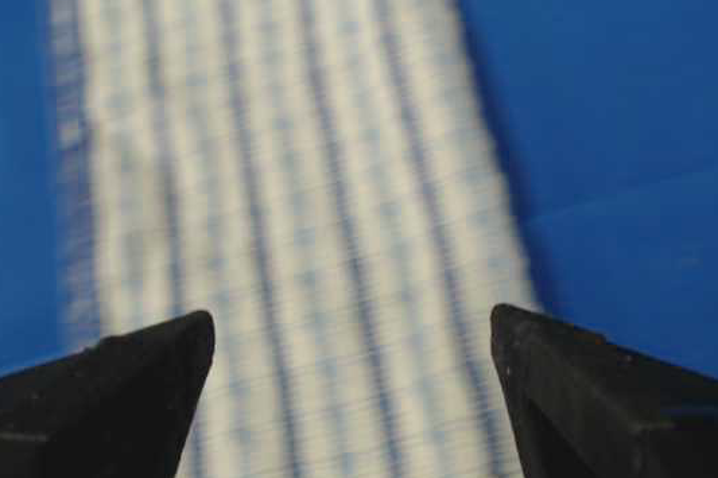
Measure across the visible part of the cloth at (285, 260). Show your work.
Physical span: about 13.6 cm
Edges: (64, 271), (521, 249)
Apparent span = sqrt((521 - 64)^2 + (271 - 249)^2) = 458 px
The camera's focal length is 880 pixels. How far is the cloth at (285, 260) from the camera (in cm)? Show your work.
Distance from the camera = focal length * physical span / apparent span = 880 * 13.6 / 458 = 26.1 cm
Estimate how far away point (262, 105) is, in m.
0.270
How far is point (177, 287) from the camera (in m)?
0.256
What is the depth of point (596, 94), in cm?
24.7
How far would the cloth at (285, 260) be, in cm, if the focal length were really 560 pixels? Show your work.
Distance from the camera = focal length * physical span / apparent span = 560 * 13.6 / 458 = 16.6 cm
